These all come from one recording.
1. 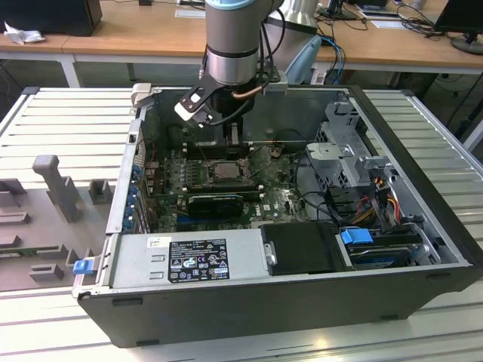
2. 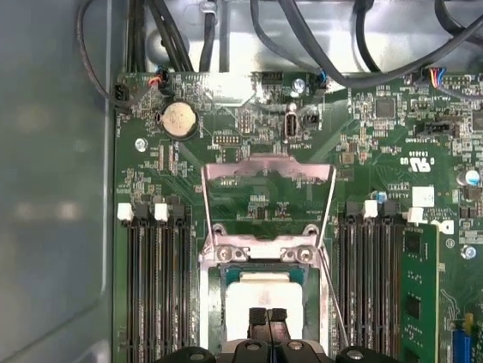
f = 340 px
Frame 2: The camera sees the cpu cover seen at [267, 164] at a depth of 20.2 centimetres.
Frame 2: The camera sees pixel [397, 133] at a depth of 20.1 centimetres.
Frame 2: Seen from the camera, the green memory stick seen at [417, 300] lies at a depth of 17.3 centimetres.
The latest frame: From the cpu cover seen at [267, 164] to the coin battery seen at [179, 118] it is 5.8 centimetres.
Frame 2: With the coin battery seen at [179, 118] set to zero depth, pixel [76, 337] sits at -3.5 centimetres.
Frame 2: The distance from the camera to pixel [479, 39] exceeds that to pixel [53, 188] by 4.6 centimetres.
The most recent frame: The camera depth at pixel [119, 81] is 20.9 centimetres.
